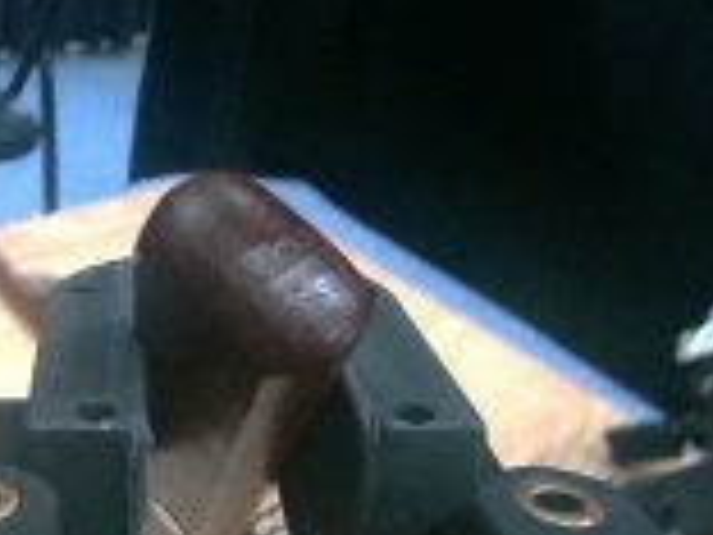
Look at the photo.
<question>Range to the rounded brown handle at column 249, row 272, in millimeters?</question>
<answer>83 mm</answer>
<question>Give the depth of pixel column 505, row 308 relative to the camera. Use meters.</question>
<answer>1.652 m</answer>
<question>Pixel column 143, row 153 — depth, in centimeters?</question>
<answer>184.7 cm</answer>
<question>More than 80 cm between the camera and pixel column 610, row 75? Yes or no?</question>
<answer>yes</answer>
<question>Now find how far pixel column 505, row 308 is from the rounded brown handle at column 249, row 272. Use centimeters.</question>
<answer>158.7 cm</answer>
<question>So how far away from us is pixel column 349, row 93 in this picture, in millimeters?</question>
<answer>1760 mm</answer>
